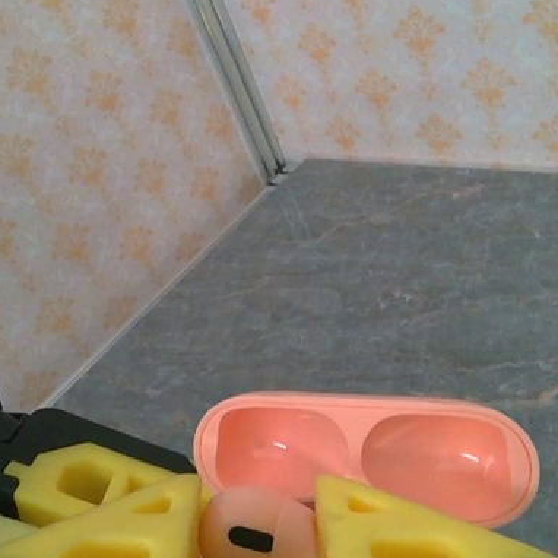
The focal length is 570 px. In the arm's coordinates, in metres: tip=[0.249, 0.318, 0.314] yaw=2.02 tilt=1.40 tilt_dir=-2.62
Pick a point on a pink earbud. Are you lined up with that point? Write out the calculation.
Pink earbud: at (256, 530)
Going straight down, the gripper lands at: (262, 503)
Gap right in the picture ≈ 0.001 m
Gap up in the picture ≈ -0.006 m
Picture right, in the arm's axes = (cos(yaw), sin(yaw)) = (cos(2.02), sin(2.02)) = (-0.434, 0.901)
Picture up, in the arm's axes = (-sin(yaw), cos(yaw)) = (-0.901, -0.434)
Move = gap right · picture right + gap up · picture up = 0.001 · (-0.434, 0.901) + (-0.006) · (-0.901, -0.434) = (0.005, 0.004) m
New position = tip + move = (0.249, 0.318) + (0.005, 0.004) = (0.254, 0.322) m
Distance to move = √(0.005² + 0.004²) = 0.006 m
Lined up (within 0.02 m)? 0.006 < 0.02, so yes
